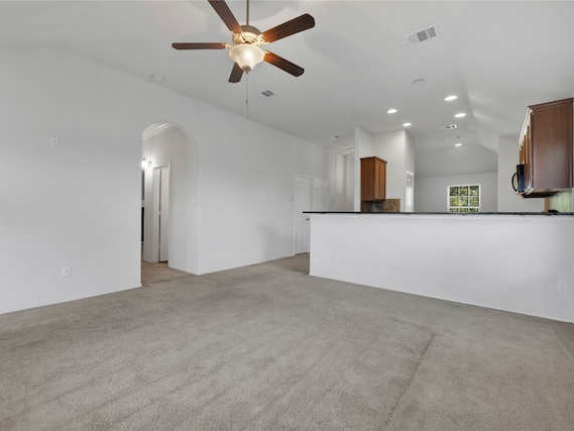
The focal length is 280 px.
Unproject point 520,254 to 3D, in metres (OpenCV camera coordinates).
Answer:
(2.75, 0.47, 3.45)

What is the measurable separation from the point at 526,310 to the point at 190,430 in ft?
12.5

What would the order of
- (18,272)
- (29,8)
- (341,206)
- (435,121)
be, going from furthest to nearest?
(341,206) → (435,121) → (18,272) → (29,8)

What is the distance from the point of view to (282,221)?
7070 millimetres

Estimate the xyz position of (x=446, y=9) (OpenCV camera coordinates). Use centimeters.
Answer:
(150, -195, 271)

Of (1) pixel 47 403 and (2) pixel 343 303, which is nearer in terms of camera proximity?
(1) pixel 47 403

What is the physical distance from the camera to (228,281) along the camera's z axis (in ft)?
15.1

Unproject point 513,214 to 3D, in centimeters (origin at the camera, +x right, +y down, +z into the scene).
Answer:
(266, -1, 342)

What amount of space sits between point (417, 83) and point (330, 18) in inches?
87.7

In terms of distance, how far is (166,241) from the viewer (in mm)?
6156

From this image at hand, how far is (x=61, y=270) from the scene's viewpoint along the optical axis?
3.38 m

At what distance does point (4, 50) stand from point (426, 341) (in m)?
5.36

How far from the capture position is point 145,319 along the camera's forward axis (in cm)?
291

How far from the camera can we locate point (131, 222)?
4.11 metres

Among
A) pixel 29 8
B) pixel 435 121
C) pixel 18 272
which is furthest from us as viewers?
pixel 435 121

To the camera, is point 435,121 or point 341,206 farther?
point 341,206

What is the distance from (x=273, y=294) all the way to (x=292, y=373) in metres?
1.94

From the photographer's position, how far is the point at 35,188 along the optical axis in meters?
3.19

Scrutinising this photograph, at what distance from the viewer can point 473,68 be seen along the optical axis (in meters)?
3.66

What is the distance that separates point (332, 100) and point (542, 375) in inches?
178

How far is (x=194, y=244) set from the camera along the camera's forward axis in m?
5.07

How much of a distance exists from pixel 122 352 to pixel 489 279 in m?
4.13

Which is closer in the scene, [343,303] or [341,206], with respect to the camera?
[343,303]
